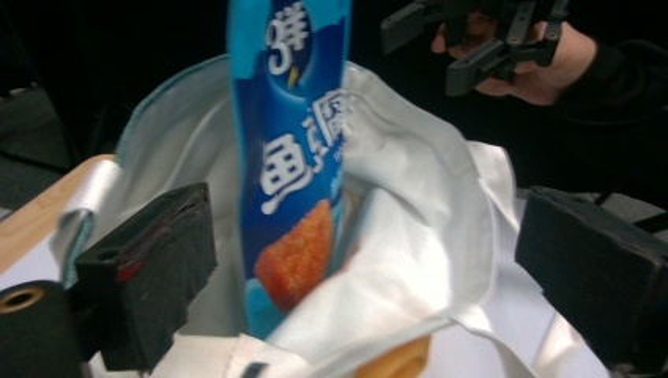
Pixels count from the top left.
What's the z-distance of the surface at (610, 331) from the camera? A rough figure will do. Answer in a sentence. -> The camera depth at the surface at (610, 331) is 0.07 m.
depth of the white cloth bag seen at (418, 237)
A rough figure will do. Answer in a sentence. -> Relative to the camera, the white cloth bag seen at (418, 237) sits at a depth of 0.29 m.
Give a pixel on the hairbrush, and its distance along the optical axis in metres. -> This photo doesn't show any hairbrush.
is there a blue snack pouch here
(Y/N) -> Y
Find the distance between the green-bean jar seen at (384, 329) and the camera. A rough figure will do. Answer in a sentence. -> This photo doesn't show any green-bean jar.
